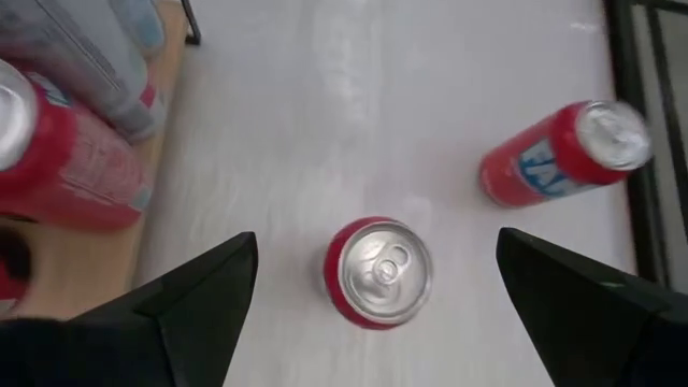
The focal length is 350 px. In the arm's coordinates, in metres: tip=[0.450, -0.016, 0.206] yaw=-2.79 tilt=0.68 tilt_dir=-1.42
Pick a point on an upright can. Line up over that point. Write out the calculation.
Upright can: at (377, 271)
Where the gripper would land: (337, 274)
Offset right in the image ≈ 0.022 m
Offset up in the image ≈ 0.003 m
Image right, in the arm's axes = (cos(yaw), sin(yaw)) = (cos(-2.79), sin(-2.79)) = (-0.939, -0.344)
Image up, in the arm's axes = (-sin(yaw), cos(yaw)) = (0.344, -0.939)
Move = offset right × image right + offset up × image up = 0.022 × (-0.939, -0.344) + 0.003 × (0.344, -0.939) = (-0.020, -0.010) m
New position = tip + move = (0.450, -0.016) + (-0.020, -0.010) = (0.430, -0.026) m
Distance to move = √((-0.020)² + (-0.010)²) = 0.022 m
Lined up before moving (within 0.02 m)? 0.022 ≥ 0.02, so no
